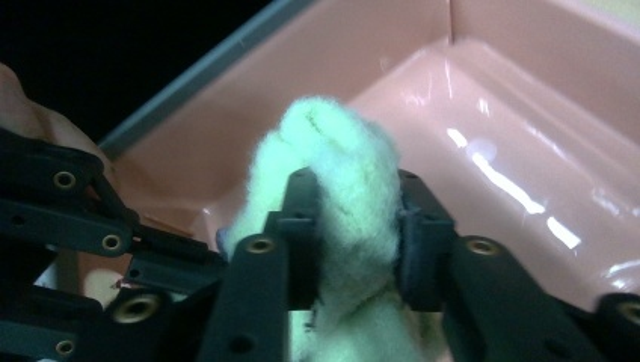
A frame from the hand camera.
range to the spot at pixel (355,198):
83 mm.
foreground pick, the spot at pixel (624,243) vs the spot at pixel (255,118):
The spot at pixel (624,243).
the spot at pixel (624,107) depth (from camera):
149 mm.
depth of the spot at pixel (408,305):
77 mm.
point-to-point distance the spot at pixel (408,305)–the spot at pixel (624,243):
132 mm.
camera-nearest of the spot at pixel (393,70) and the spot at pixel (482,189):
The spot at pixel (482,189).
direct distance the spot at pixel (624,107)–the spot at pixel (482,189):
70 mm.
